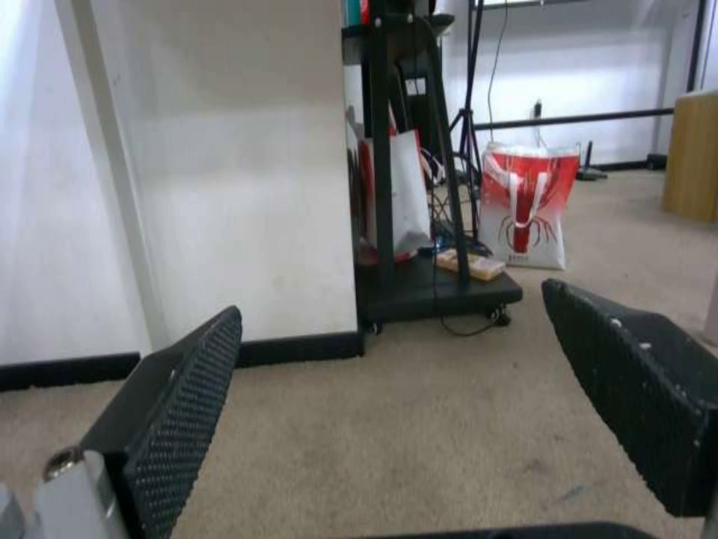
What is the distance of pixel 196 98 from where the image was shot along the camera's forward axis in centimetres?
71.9

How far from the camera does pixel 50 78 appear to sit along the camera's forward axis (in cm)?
69.5

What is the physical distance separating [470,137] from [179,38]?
1.202 metres

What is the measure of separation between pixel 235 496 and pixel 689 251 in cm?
160.1

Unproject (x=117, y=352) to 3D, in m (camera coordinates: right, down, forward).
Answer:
(-0.575, 0.129, 0.848)

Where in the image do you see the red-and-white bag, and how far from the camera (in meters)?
[529, 206], 1.203 meters

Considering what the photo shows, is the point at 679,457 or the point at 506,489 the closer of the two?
the point at 679,457

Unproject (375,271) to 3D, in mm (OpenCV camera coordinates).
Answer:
(44, -16, 1094)

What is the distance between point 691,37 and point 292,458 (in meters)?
3.430

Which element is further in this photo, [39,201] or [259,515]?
[39,201]

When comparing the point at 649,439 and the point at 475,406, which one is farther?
the point at 475,406

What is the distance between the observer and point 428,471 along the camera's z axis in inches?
22.66

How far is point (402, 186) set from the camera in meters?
1.004

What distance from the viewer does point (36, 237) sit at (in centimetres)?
77.0

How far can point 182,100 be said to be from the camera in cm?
71.9

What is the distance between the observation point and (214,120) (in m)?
0.731

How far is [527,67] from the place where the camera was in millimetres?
2688

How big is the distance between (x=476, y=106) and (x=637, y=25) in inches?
48.18
